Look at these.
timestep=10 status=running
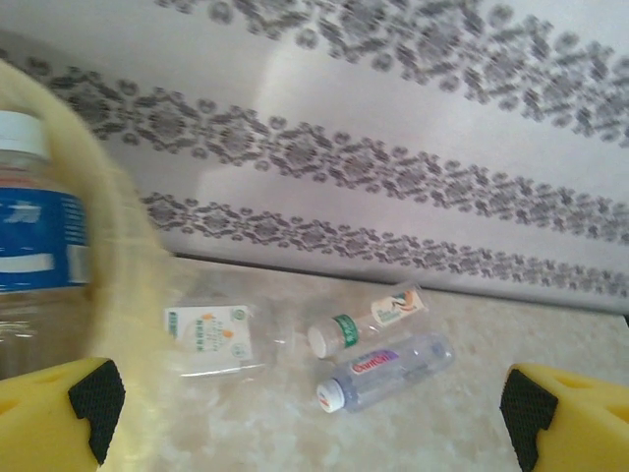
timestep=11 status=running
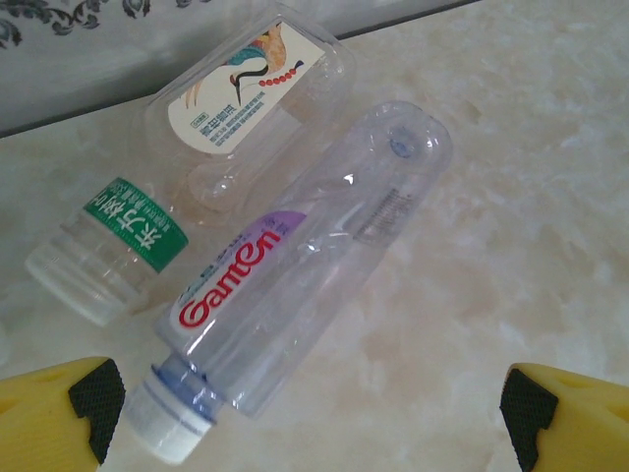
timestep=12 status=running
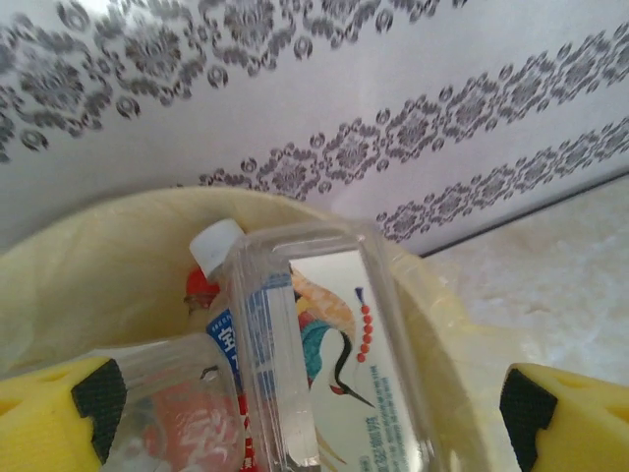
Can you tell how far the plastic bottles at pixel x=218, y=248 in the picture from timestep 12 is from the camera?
204 mm

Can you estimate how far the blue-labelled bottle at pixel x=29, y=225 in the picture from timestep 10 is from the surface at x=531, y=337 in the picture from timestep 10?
671 mm

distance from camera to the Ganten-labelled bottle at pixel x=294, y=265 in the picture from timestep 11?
158 mm

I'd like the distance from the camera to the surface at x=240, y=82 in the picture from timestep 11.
161 mm

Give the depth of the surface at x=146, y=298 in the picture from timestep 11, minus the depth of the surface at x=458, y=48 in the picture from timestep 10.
-95 mm

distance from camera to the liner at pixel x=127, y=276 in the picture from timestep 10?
152 mm

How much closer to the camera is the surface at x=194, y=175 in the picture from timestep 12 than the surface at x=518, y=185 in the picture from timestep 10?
115 mm

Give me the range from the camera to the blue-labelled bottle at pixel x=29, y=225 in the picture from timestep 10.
174 mm

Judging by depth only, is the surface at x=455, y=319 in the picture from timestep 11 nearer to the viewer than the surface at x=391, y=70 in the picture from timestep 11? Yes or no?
yes

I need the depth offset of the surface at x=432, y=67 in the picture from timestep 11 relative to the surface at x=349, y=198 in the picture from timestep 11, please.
96 mm

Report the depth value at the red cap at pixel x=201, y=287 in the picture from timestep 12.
234 mm

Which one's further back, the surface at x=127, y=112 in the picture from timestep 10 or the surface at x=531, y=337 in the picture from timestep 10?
the surface at x=531, y=337 in the picture from timestep 10

